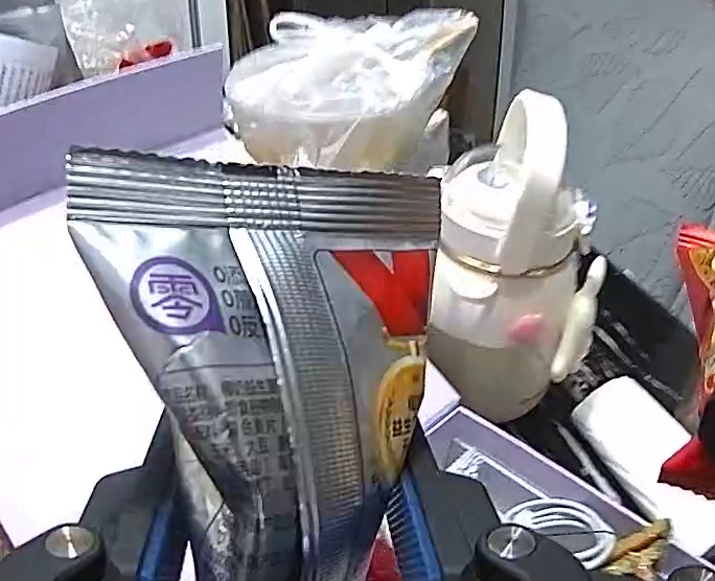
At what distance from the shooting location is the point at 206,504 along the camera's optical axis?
8.1 cm

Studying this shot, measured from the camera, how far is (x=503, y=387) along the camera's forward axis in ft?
1.184

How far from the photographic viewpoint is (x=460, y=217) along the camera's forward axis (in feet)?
1.080

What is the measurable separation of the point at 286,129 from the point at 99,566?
0.335 metres

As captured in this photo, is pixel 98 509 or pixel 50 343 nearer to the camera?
pixel 98 509

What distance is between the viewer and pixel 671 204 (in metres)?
0.708

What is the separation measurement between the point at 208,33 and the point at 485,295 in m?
0.727

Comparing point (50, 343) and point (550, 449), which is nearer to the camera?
point (50, 343)

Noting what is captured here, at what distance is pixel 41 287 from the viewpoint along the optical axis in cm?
28.6

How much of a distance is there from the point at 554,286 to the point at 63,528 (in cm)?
29.8

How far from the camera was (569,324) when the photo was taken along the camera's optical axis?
343mm

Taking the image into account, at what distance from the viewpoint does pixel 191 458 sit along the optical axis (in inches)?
3.17

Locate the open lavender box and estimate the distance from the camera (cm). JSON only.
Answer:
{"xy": [36, 340], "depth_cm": 27.1}

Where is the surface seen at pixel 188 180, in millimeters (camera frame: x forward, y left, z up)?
(88, 24, 16)

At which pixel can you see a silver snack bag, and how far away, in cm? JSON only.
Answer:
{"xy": [274, 414], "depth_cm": 8.2}

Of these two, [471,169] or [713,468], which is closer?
[713,468]

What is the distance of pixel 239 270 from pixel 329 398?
0.071 ft

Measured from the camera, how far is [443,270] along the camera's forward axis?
0.341 meters

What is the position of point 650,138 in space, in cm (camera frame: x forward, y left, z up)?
(73.8, -37.6, 18.5)
